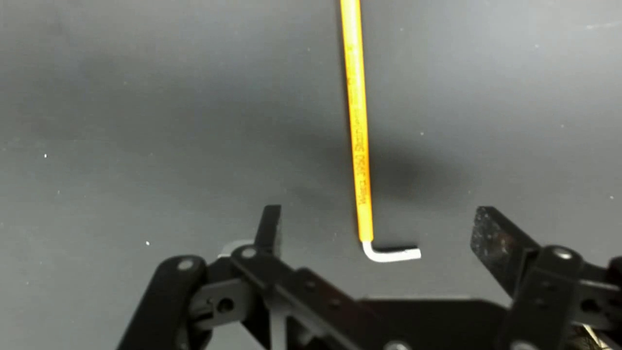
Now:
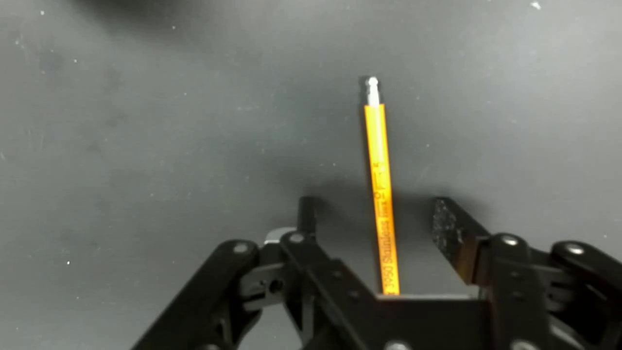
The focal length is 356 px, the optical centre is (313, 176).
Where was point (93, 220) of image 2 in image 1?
[66, 111]
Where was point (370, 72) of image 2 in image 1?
out of view
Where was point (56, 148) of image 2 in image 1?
[19, 31]
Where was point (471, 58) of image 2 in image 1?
out of view
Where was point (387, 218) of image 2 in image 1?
[360, 108]
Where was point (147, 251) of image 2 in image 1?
[125, 143]
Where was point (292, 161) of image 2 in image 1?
[267, 48]
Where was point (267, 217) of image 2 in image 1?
[243, 107]
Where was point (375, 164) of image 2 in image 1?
[349, 50]
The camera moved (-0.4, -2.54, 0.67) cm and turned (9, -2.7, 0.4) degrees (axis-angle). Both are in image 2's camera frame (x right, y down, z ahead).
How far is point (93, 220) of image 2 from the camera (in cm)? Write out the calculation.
Match in image 1: (66, 111)
Lens distortion: small
Corrected for the turn = (66, 111) rotated by (-9, 2.7, -0.4) degrees = (93, 170)
Parallax in y = 170 - 220 = -50 px
Pixels from centre = 170 - 176 = -6 px
Depth = (focal length * move down - pixels from centre * move ahead) / parallax = (356 * (-2.54) - (-6) * 0.67) / (-50) = (-904.24 - (-4.02)) / (-50) = -900.22 / (-50) = 18.0 cm
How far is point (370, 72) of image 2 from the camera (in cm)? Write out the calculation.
Match in image 1: out of view, so can't triangulate
Depth by eye: about 14.9 cm
